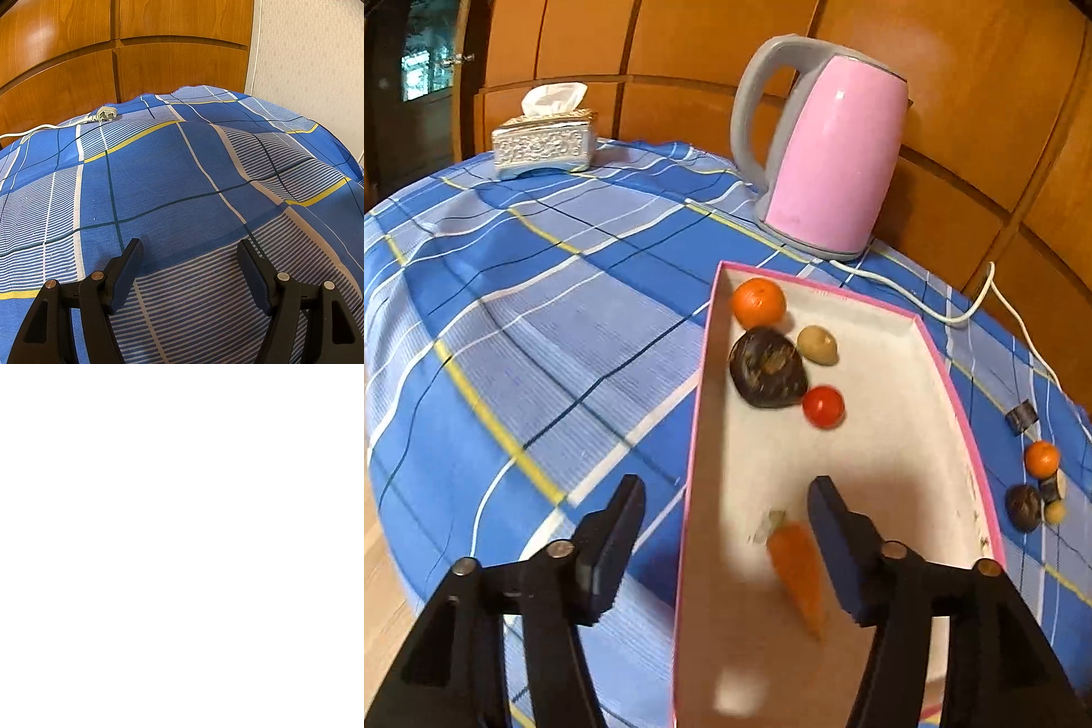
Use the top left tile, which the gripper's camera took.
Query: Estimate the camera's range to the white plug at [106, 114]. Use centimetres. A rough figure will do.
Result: 27
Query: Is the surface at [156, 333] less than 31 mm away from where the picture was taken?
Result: No
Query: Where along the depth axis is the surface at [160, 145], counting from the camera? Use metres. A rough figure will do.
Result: 0.20
